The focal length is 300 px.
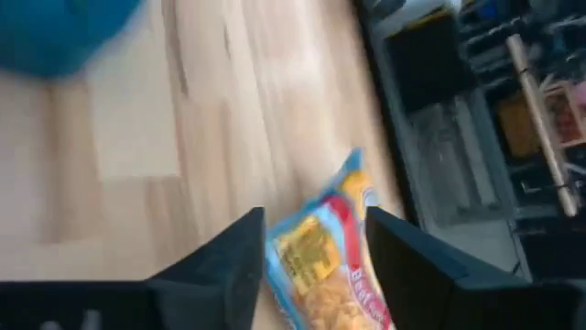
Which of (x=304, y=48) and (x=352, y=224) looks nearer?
(x=352, y=224)

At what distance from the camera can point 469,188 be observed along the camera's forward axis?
2.560 metres

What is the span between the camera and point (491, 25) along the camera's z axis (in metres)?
2.204

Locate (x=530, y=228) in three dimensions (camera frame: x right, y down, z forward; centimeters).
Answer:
(194.5, 50.2, 238.5)

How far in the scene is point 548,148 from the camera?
6.686 ft

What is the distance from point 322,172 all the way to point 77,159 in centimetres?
17.6

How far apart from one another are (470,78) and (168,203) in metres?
2.242

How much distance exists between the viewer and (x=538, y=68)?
2069 millimetres

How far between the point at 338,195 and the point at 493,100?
105.79 inches

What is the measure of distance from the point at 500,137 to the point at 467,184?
0.463 m

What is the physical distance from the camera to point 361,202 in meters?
0.192

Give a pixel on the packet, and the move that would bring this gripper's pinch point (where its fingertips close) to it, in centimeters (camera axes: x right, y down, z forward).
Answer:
[330,257], offset (1.3, 3.7, 7.3)

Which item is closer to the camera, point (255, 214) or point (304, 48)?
point (255, 214)

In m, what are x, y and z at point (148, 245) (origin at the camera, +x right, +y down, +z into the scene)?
(-0.073, 0.040, 0.150)

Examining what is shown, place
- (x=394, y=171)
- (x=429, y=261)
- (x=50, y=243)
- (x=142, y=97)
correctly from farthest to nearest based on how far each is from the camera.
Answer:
(x=394, y=171) → (x=142, y=97) → (x=50, y=243) → (x=429, y=261)

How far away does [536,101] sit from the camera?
80.01 inches

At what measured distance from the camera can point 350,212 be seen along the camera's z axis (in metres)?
0.183

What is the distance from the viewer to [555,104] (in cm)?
202.5
